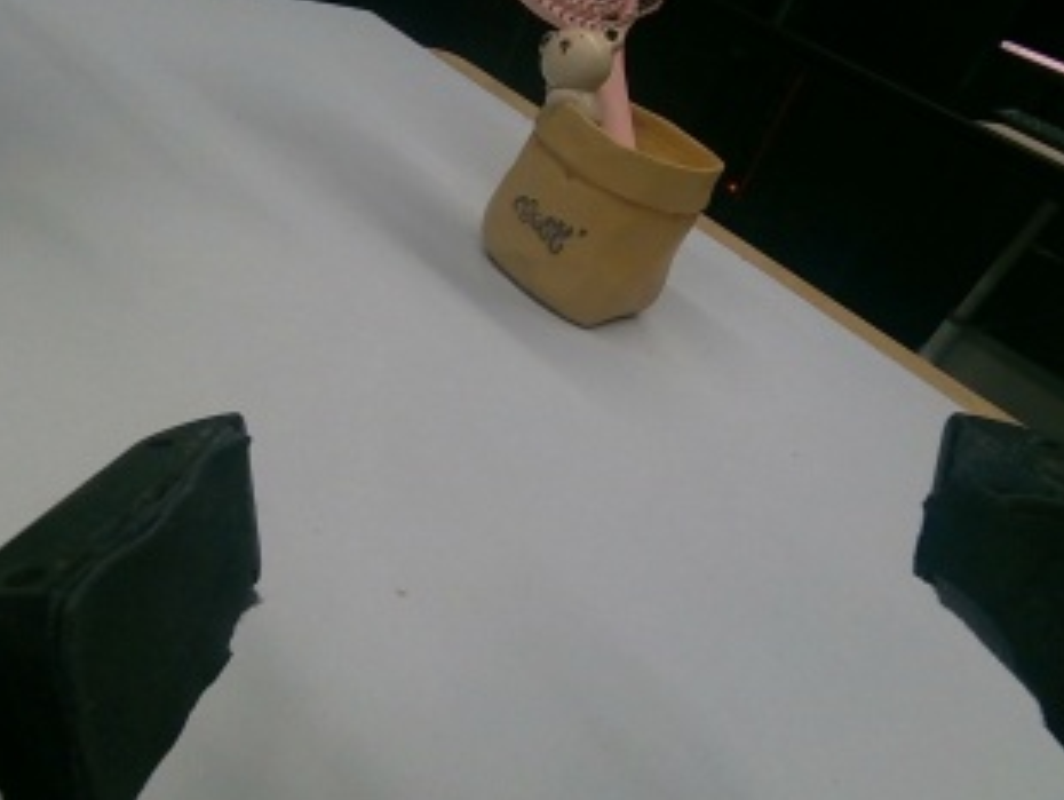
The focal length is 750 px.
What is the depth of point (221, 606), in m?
0.080
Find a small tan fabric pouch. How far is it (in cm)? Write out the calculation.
Location: (595, 204)
Opposite edges: (513, 164), (673, 250)
Apparent span = √((673 − 513)² + (250 − 164)²) = 182 px
Actual span ≈ 7.6 cm
Distance = focal length × actual span / apparent span = 750 × 7.6 / 182 = 31.3 cm
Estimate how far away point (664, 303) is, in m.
0.370
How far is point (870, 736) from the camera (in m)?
0.195
